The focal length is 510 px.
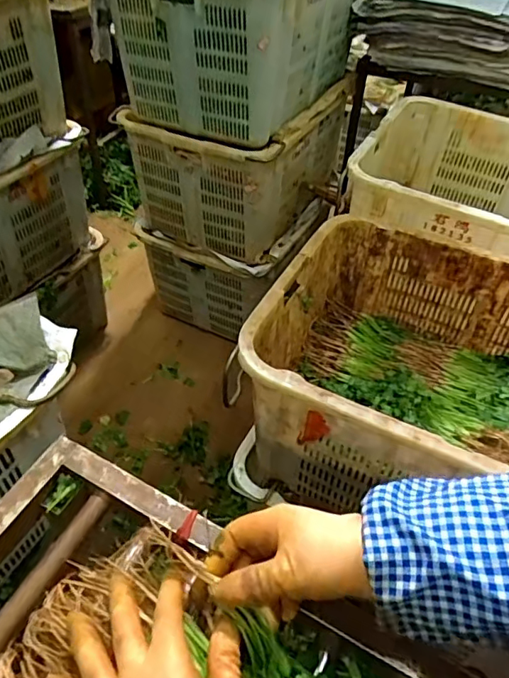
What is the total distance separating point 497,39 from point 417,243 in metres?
0.724

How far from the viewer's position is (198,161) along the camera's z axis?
4.211ft

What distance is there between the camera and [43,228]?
4.407 ft

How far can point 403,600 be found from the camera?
0.353 m

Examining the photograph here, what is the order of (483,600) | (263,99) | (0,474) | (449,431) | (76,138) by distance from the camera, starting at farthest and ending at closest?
1. (76,138)
2. (263,99)
3. (449,431)
4. (0,474)
5. (483,600)

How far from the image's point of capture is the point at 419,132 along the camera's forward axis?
4.362ft

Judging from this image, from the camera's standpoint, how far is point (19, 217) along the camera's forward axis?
4.136 ft

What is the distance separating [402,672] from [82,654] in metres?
0.237

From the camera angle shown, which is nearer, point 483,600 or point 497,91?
point 483,600

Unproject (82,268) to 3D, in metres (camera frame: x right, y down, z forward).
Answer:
(-0.510, -0.212, 1.501)

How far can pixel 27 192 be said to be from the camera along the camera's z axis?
1244 millimetres

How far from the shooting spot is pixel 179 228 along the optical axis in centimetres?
149.7

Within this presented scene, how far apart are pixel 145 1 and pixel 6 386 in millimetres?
856

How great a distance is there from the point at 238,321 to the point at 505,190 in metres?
0.848

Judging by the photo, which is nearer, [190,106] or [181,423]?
[190,106]

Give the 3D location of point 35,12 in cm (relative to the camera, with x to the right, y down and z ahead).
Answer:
(-46.8, -69.9, 105.4)

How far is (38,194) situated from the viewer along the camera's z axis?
4.185ft

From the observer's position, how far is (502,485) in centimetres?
37.3

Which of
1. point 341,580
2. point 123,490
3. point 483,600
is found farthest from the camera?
point 123,490

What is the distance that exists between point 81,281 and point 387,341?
0.932 m

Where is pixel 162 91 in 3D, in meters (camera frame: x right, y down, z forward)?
(-0.223, -0.599, 1.204)

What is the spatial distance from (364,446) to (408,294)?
432mm

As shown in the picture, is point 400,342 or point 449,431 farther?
point 400,342
